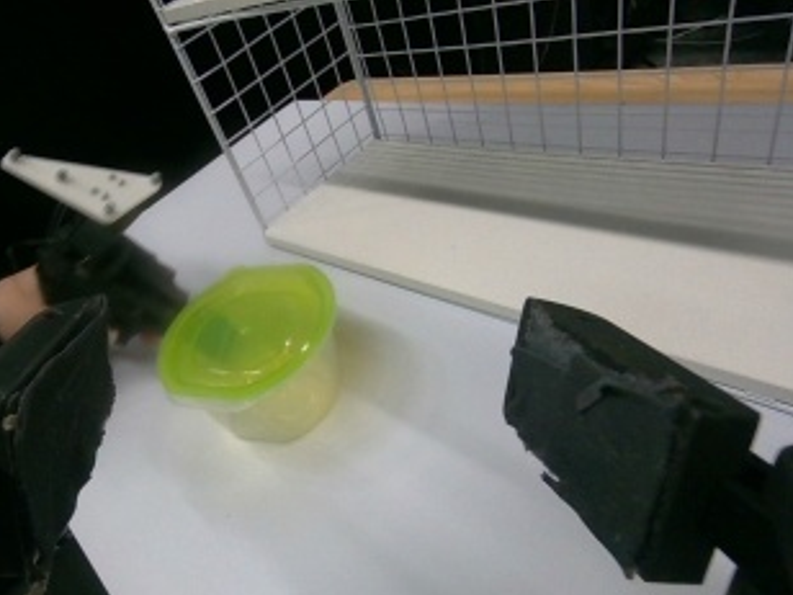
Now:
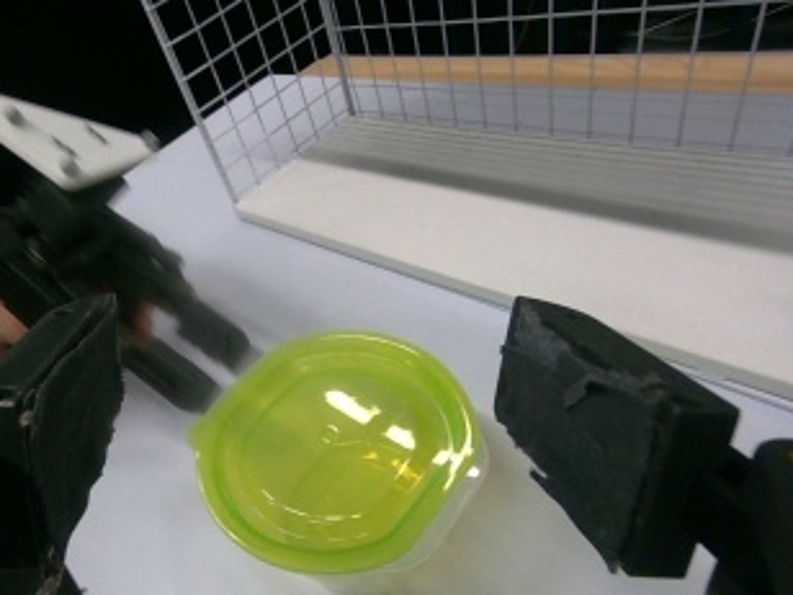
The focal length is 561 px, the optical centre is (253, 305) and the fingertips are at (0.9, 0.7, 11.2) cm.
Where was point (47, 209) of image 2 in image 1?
[88, 241]
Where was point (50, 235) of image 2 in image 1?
[91, 260]
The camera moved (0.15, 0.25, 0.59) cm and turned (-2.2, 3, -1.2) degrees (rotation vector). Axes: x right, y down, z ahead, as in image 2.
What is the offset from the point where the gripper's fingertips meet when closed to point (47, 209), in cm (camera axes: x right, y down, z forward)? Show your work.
Match in image 1: (88, 241)
Lens distortion: small
Without the rotation = (88, 241) rotated by (2.2, -3, 1.2) degrees = (56, 214)
Shift in x = 56 - 47 = 9 px, too small to triangulate
Estimated depth ≈ 25.6 cm
Right of the camera = (x - centre x) * depth / focal length = (47 - 253) * 25.6 / 561 = -9.4 cm
Down from the camera = (y - centre y) * depth / focal length = (209 - 305) * 25.6 / 561 = -4.4 cm
Offset = (right, down, depth) - fingertips = (-9.4, -4.4, 25.6) - (0.9, 0.7, 11.2) = (-10.3, -5.1, 14.4) cm
Would closing now pinch that exact spot? no
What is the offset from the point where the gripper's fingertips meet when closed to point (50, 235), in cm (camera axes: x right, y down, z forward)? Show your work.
Match in image 1: (91, 260)
Lens distortion: small
Without the rotation = (91, 260) rotated by (2.2, -3, 1.2) degrees = (59, 234)
Shift in x = 59 - 50 = 9 px, too small to triangulate
Estimated depth ≈ 26.5 cm
Right of the camera = (x - centre x) * depth / focal length = (50 - 253) * 26.5 / 561 = -9.6 cm
Down from the camera = (y - centre y) * depth / focal length = (235 - 305) * 26.5 / 561 = -3.3 cm
Offset = (right, down, depth) - fingertips = (-9.6, -3.3, 26.5) - (0.9, 0.7, 11.2) = (-10.5, -4.0, 15.3) cm
Would closing now pinch that exact spot? no
